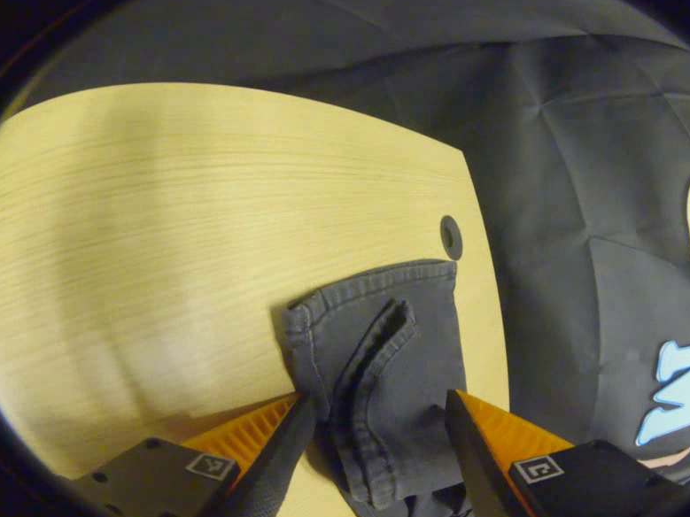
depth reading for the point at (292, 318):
6.0 inches
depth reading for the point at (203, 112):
5.8 inches
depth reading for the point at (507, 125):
23.1 inches
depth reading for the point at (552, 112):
19.4 inches
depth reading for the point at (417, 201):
11.9 inches
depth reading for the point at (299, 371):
6.0 inches
